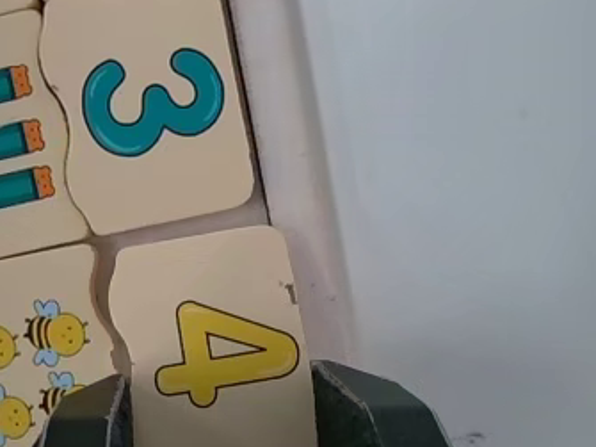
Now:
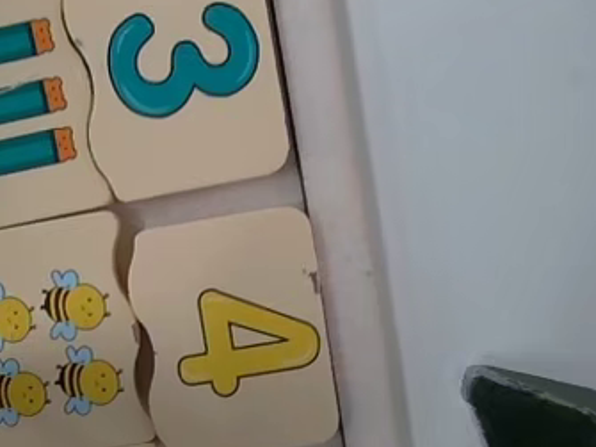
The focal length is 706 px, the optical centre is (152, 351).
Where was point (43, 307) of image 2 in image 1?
[26, 335]
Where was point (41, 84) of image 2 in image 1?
[20, 126]
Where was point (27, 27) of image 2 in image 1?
[6, 73]
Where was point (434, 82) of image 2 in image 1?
[389, 119]
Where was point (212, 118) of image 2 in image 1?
[182, 156]
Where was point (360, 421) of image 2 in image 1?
hidden
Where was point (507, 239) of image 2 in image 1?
[461, 264]
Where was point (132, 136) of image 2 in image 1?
[107, 174]
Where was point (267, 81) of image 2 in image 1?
[232, 119]
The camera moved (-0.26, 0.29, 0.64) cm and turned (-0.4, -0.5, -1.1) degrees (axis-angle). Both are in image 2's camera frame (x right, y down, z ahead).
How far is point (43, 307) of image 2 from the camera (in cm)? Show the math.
In image 1: (26, 335)
Lens distortion: small
With the camera's turn undone = (26, 335) rotated by (0.4, 0.5, 1.1) degrees = (33, 328)
Shift in y = 328 - 307 = 21 px
Pixels from centre = 328 - 351 = -23 px
Depth = (focal length · move down - pixels from centre · move ahead) / shift = (706 · 0.29 - (-23) · 0.64) / 21 = (204.74 - (-14.72)) / 21 = 219.46 / 21 = 10.5 cm
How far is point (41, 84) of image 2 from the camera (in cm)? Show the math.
In image 1: (20, 126)
Lens distortion: small
With the camera's turn undone = (20, 126) rotated by (0.4, 0.5, 1.1) degrees = (30, 118)
Shift in y = 118 - 84 = 34 px
Pixels from centre = 118 - 351 = -233 px
Depth = (focal length · move down - pixels from centre · move ahead) / shift = (706 · 0.29 - (-233) · 0.64) / 34 = (204.74 - (-149.12)) / 34 = 353.86 / 34 = 10.4 cm
